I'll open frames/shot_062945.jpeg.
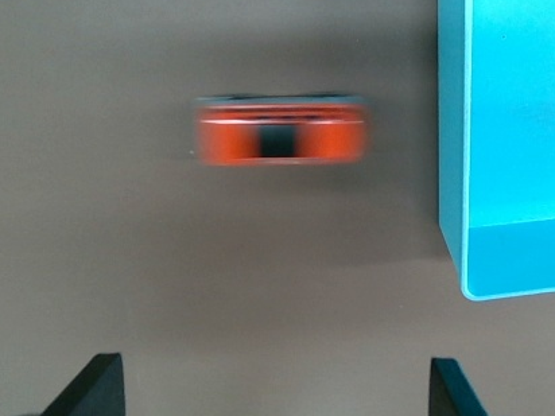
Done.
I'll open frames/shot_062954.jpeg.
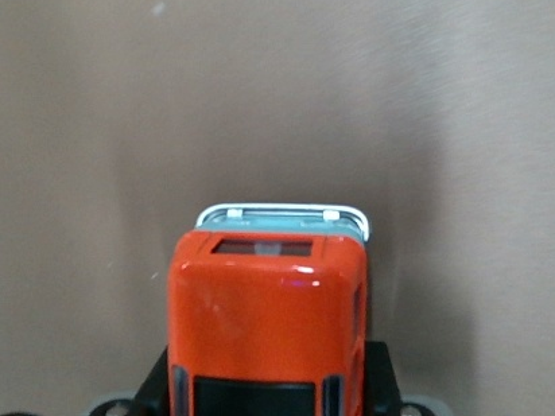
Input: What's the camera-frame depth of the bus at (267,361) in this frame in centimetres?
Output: About 12 cm from the camera.
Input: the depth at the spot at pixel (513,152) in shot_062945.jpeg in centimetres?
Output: The camera is 45 cm from the spot at pixel (513,152) in shot_062945.jpeg.
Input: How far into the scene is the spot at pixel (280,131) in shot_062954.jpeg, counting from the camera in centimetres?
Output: About 16 cm from the camera.
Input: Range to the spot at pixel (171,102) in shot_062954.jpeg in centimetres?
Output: Depth: 17 cm.
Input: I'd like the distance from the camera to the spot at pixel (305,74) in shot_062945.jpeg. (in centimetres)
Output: The spot at pixel (305,74) in shot_062945.jpeg sits about 43 cm away.
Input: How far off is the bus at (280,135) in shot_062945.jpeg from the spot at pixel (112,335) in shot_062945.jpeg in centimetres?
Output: My estimate is 28 cm.
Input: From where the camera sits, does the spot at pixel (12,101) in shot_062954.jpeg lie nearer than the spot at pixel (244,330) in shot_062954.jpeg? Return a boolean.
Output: false
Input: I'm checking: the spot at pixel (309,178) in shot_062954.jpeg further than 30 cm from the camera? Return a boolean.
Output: false
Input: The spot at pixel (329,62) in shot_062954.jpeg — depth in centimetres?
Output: I'd say 16 cm.
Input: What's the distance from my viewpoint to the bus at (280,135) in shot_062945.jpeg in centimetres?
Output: I'd say 41 cm.
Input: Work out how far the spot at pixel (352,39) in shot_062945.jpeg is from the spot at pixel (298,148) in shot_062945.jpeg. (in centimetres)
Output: Estimated: 10 cm.
